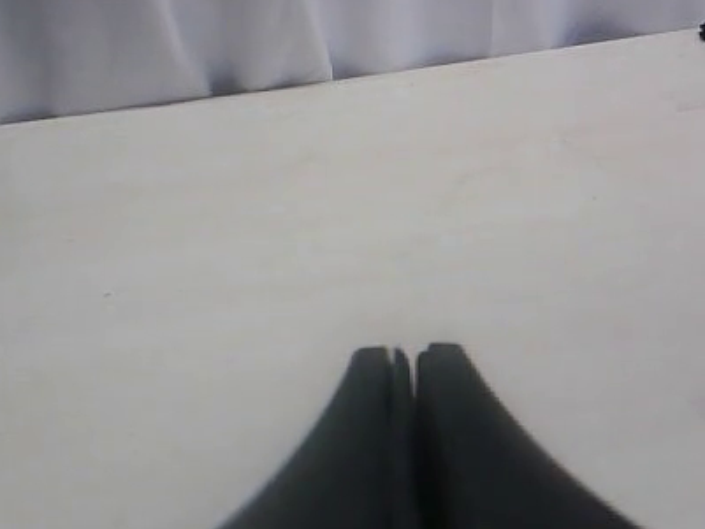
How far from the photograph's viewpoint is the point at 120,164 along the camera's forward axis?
596mm

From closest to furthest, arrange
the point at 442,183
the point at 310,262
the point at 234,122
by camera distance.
the point at 310,262
the point at 442,183
the point at 234,122

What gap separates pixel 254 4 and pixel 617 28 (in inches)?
11.51

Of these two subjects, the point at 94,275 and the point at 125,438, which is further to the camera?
the point at 94,275

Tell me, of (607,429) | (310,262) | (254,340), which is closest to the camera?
(607,429)

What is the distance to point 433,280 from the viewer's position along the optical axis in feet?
1.49

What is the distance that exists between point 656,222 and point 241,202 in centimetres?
24.7

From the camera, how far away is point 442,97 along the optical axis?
629mm

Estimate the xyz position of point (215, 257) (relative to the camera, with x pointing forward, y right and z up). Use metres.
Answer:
(0.492, -0.077, 0.004)

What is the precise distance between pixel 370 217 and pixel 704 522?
0.839 ft

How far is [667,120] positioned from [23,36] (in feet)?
1.51

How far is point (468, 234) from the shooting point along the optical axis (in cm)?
48.3

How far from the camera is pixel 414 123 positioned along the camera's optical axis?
60.0cm

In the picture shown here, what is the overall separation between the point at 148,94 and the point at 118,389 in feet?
1.06

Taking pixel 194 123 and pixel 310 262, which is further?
pixel 194 123

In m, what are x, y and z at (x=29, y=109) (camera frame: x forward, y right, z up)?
(0.676, -0.246, 0.119)

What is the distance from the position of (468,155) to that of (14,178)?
30.3 centimetres

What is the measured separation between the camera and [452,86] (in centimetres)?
64.0

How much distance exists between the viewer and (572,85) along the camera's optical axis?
62.2cm

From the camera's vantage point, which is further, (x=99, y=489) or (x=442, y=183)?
(x=442, y=183)

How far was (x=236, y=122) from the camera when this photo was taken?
0.63 metres

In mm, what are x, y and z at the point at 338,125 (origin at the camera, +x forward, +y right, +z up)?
(609, -10, 98)

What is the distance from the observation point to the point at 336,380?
0.40 meters
